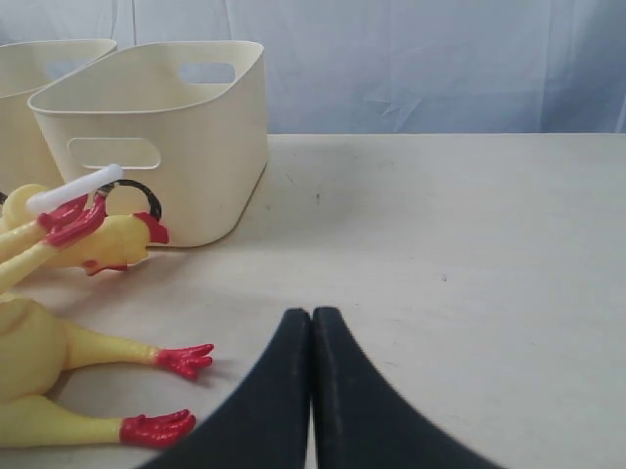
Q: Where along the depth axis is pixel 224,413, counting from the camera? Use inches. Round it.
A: 3in.
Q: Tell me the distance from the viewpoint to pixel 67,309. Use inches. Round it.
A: 16in.
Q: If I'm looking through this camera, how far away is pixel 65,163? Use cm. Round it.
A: 42cm.
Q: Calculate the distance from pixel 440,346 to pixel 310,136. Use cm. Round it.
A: 41cm.
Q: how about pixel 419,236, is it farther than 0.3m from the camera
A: Yes.
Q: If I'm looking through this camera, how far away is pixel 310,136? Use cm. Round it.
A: 69cm.
